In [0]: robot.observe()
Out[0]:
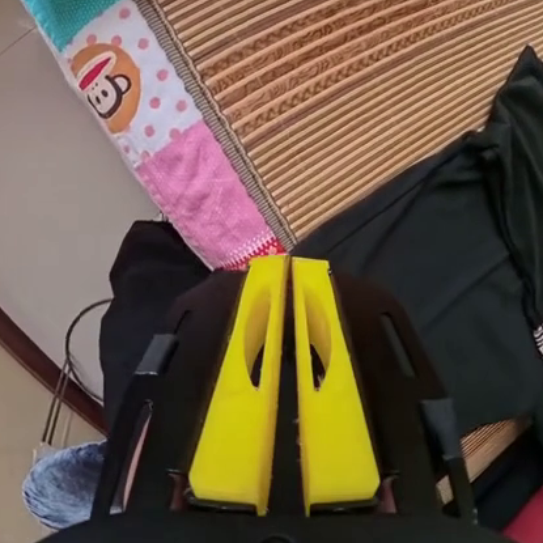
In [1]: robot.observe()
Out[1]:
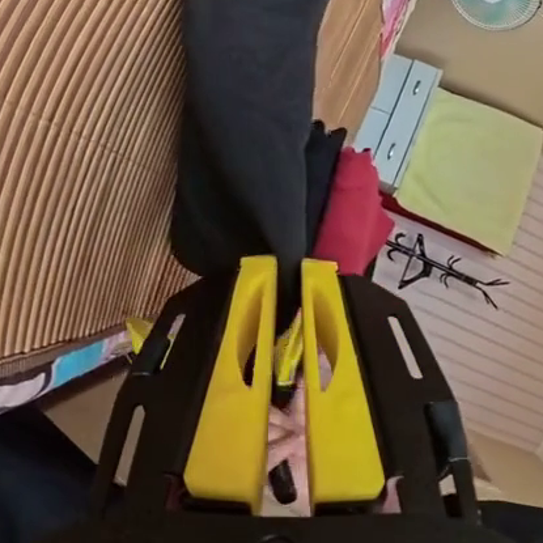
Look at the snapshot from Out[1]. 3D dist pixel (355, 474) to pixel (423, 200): 247.7 centimetres
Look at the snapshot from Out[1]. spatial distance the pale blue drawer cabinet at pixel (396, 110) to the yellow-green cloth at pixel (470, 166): 63.6 centimetres
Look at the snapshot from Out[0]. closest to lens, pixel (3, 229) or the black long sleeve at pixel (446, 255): the black long sleeve at pixel (446, 255)
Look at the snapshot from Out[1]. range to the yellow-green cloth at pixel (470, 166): 218.7 centimetres
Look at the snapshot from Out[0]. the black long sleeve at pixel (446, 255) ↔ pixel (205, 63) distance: 30.0 centimetres
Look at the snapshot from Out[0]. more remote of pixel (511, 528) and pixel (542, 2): pixel (511, 528)
